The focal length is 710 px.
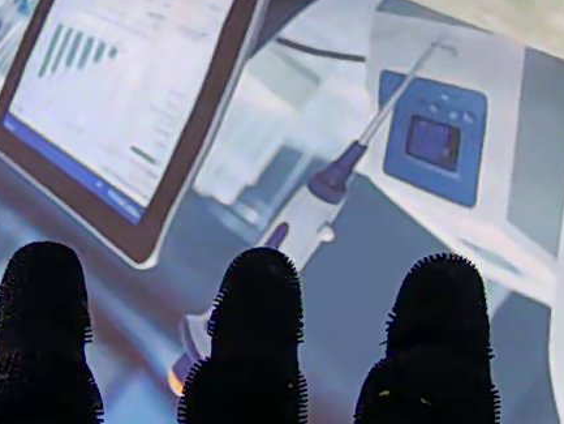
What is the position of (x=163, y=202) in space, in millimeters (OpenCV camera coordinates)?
(-126, -10, 738)

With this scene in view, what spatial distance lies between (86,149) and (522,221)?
1.580ft

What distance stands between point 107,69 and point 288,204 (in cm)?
32.4

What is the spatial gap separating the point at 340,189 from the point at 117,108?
12.18 inches

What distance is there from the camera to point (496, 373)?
21.54 inches

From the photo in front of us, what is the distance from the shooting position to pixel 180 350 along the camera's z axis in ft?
2.186

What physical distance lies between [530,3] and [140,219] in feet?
1.462

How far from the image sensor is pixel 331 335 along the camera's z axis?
23.67 inches

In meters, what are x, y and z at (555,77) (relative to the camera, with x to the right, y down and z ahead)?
(0.220, -0.111, 0.612)

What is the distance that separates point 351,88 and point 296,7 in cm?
12.6

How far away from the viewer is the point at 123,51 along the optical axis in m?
0.844

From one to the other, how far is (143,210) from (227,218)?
0.345 ft

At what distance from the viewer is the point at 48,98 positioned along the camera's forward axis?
2.851 feet

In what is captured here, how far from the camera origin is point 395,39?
68.6 centimetres

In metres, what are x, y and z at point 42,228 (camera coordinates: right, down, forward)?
(-0.279, 0.019, 0.798)

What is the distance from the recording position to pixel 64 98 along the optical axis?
85.7 cm

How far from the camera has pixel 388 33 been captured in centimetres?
69.1

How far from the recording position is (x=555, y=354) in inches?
21.13
